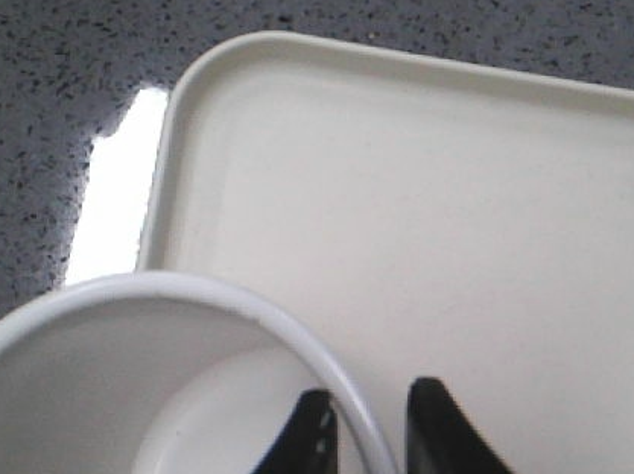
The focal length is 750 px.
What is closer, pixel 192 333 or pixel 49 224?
pixel 192 333

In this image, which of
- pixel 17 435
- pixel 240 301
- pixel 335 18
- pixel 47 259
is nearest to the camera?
pixel 240 301

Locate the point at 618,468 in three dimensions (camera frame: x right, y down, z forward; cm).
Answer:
(9.2, 7.1, 22.5)

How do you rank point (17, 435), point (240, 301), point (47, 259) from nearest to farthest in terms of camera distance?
point (240, 301), point (17, 435), point (47, 259)

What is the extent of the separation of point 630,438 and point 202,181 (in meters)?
0.154

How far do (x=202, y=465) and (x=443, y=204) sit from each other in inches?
4.35

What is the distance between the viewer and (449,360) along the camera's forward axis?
0.228 metres

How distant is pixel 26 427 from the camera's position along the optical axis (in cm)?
15.0

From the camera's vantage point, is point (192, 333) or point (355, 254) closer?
point (192, 333)

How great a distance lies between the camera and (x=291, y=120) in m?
0.241

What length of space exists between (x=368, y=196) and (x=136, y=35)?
0.090 metres

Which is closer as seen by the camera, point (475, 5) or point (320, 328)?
point (320, 328)

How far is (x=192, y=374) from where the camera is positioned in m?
0.175

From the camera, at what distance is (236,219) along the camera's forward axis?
0.233 metres

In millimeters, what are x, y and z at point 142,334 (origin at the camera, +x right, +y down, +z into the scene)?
(-35, 20, 153)

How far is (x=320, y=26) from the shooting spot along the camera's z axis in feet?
0.818

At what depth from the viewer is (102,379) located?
158 mm

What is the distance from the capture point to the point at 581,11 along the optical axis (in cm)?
25.7

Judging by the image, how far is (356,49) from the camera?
235mm

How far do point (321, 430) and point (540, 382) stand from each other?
0.491 ft

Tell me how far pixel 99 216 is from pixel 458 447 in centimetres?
16.6

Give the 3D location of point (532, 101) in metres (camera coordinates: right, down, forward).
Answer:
(0.071, -0.045, 0.243)
